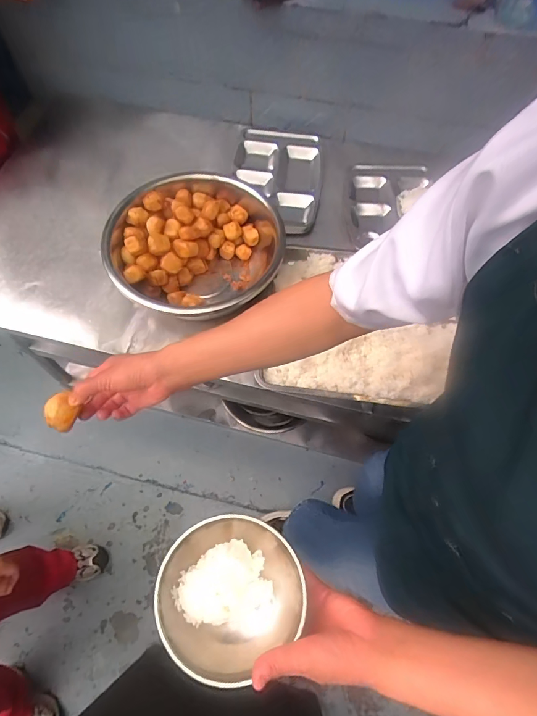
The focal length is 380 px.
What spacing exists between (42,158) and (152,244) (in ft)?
1.813

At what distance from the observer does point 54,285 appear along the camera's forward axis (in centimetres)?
89.5

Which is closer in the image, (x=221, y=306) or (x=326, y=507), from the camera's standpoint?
(x=221, y=306)

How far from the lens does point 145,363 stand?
44.9 cm

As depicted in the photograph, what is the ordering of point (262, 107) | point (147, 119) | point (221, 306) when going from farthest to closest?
point (147, 119)
point (262, 107)
point (221, 306)

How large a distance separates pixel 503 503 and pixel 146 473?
130.3cm

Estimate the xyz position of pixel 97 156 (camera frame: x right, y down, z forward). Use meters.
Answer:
(-0.561, -0.660, 1.243)

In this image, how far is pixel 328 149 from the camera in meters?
1.102

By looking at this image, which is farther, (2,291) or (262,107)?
(262,107)

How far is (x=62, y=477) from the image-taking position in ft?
4.496

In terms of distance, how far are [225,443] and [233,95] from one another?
3.656 feet

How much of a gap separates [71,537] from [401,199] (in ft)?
4.845

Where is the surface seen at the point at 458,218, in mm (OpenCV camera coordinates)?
(131, -96, 262)

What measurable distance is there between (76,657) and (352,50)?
5.994ft

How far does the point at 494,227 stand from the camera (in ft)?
0.783

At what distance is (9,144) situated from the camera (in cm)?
119.7

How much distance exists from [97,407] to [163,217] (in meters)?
0.549

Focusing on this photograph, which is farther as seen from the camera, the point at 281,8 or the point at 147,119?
the point at 147,119

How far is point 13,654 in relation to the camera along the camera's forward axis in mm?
1177

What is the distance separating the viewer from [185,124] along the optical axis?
3.854ft

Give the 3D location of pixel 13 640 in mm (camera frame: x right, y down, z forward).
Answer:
(-798, 885, 1189)

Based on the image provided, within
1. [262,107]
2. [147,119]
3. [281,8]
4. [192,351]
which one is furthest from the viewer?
[147,119]

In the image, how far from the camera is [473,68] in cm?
91.9
